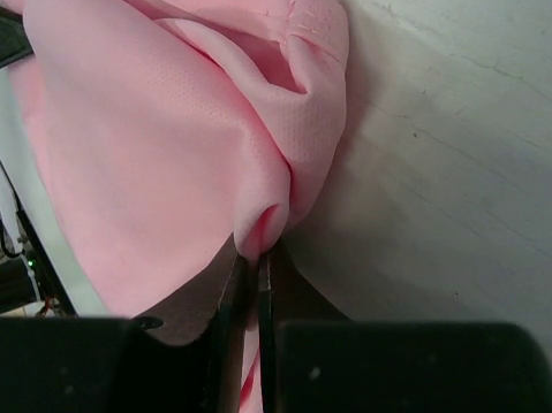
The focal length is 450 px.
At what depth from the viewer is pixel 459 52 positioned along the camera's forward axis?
0.276 feet

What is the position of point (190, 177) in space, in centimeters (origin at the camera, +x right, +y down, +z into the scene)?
(-2.8, -1.0, 14.8)

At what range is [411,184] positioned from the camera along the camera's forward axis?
0.334 feet

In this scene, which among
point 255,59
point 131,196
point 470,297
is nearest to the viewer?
point 470,297

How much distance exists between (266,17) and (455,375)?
10.1cm

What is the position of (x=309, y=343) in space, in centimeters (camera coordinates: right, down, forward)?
(0.2, 1.0, 3.4)

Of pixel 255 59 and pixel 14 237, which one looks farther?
pixel 14 237

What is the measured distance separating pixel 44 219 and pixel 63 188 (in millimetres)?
270

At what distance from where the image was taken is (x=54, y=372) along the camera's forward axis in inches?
1.27

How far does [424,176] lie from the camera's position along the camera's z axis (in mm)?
99

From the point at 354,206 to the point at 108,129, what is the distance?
0.377ft

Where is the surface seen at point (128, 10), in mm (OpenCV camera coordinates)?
(-50, -67, 151)

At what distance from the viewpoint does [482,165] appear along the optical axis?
0.287 feet

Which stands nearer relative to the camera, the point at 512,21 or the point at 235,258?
the point at 512,21

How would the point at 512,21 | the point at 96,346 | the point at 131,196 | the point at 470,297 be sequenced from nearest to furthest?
the point at 96,346 < the point at 512,21 < the point at 470,297 < the point at 131,196

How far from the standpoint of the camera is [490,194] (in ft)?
0.289

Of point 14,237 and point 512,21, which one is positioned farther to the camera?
point 14,237

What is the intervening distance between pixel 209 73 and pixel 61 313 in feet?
1.670

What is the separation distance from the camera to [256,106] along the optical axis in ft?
0.362

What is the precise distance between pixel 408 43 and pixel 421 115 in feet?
0.050

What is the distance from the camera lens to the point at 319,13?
0.099 meters

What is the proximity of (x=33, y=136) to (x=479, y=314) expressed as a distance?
27.6 centimetres

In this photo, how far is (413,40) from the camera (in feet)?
0.298
